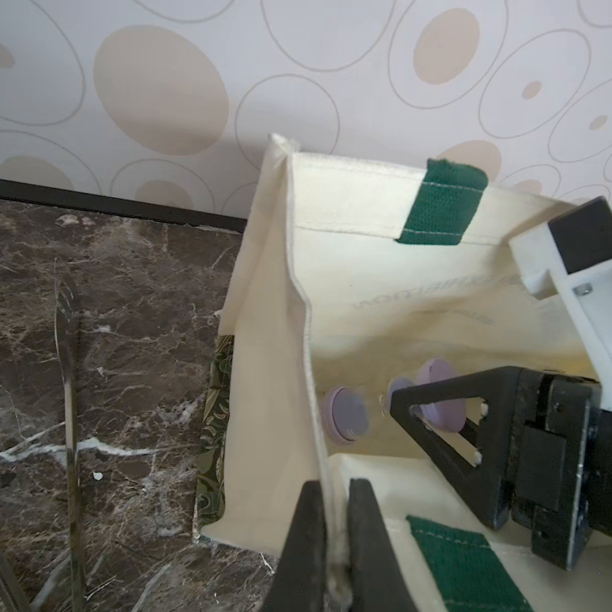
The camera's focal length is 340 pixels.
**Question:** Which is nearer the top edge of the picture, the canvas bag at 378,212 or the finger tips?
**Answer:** The canvas bag at 378,212 is closer to the top edge than the finger tips.

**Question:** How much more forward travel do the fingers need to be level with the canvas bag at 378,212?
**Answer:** 3.7 inches from the fingertips.

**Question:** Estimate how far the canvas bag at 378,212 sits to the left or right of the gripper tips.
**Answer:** 0.8 inches to the right or so.

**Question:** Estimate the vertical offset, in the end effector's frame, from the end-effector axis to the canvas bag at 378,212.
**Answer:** Approximately 2.1 inches up.

